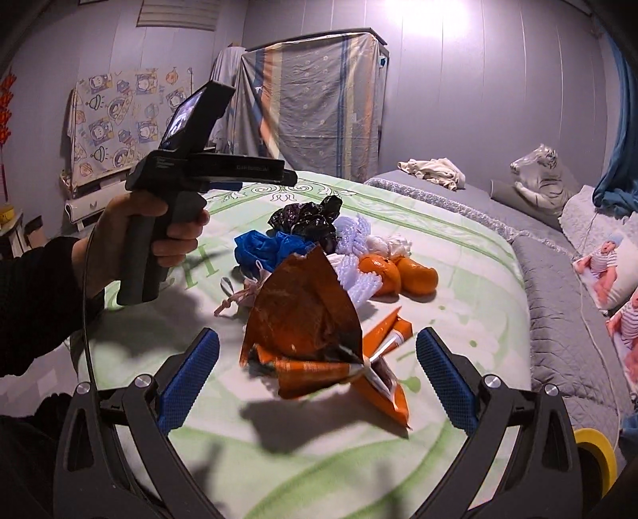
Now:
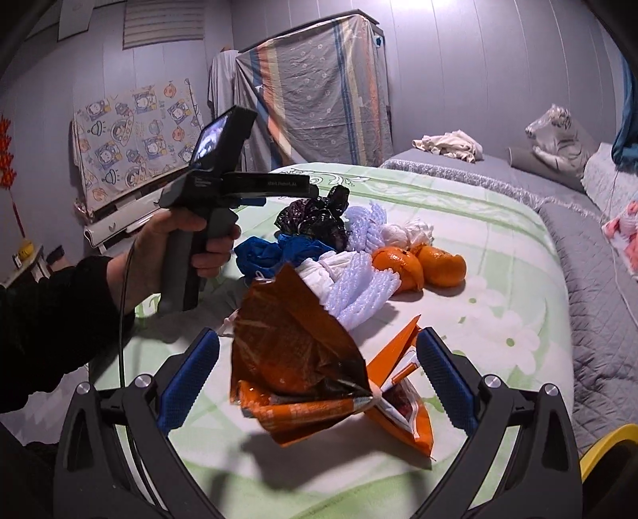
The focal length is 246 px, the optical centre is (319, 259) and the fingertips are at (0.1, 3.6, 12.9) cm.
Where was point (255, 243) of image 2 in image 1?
[255, 236]
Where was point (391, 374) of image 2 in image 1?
[377, 351]
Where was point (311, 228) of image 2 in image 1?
[305, 230]
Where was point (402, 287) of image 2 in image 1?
[382, 289]
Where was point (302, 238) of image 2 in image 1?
[296, 237]
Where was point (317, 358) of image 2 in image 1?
[324, 326]
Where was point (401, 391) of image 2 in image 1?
[381, 369]
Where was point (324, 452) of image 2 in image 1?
[317, 420]
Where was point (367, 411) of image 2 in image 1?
[356, 381]
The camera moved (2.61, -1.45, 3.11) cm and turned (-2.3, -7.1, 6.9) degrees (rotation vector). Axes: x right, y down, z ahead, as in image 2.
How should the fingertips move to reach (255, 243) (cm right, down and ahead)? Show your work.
Same point in image 1: (255, 236)
Lens distortion: small
With the camera's turn undone = (255, 236) rotated by (2.3, 7.1, -6.9) degrees = (284, 233)
Parallax in x = 284 - 255 = 29 px
Pixels from centre = 284 - 319 = -35 px
Depth = (focal length × move right - pixels from centre × move ahead) / parallax = (246 × 2.61 - (-35) × 3.11) / 29 = (642.06 - (-108.85)) / 29 = 750.91 / 29 = 25.9 cm
Right of the camera ≈ -6.9 cm
Down from the camera ≈ -1.7 cm
From the fingertips = (right, down, depth) - fingertips = (-6.9, -1.7, 25.9) - (0.1, 3.6, 12.9) = (-7.0, -5.3, 13.0) cm
Between the fingers? no
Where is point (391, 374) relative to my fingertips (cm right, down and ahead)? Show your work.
Same point in image 1: (377, 351)
Lens distortion: too large to triangulate
Depth ≈ 12.4 cm
Right of the camera ≈ 4.1 cm
Down from the camera ≈ 6.5 cm
From the fingertips = (right, down, depth) - fingertips = (4.1, 6.5, 12.4) - (0.1, 3.6, 12.9) = (4.0, 2.9, -0.5) cm
Between the fingers? no
